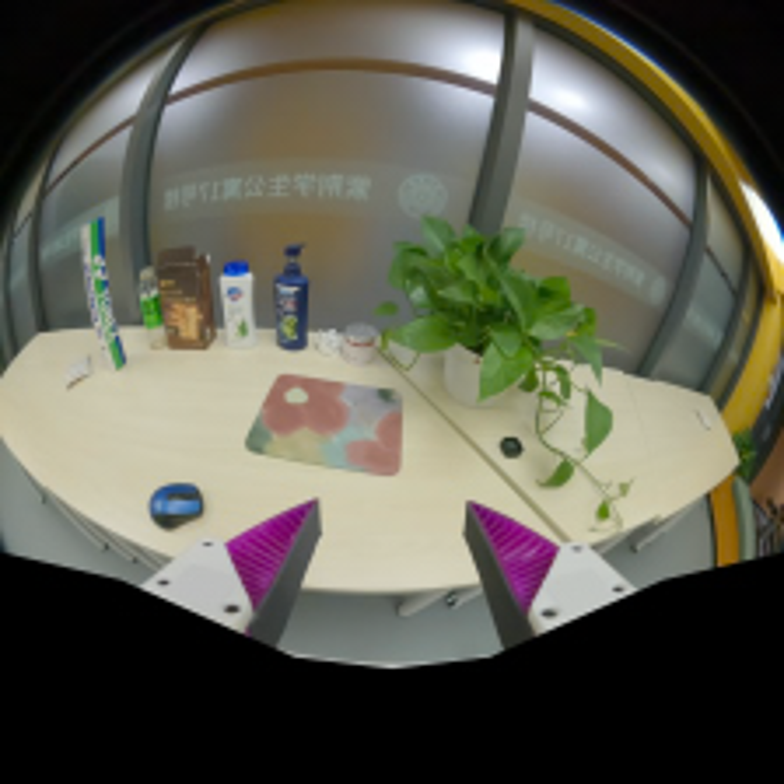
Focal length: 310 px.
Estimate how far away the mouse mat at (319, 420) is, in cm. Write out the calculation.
Real size ≈ 25.2 cm
Endpoints: (262, 411), (400, 435)
Size in the image = √((400 - 262)² + (435 - 411)²) = 140 px
Distance = focal length × real size / size in the image = 310 × 25.2 / 140 = 55.8 cm
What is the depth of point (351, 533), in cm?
37.8
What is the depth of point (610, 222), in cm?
66.2
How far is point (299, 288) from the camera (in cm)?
58.5
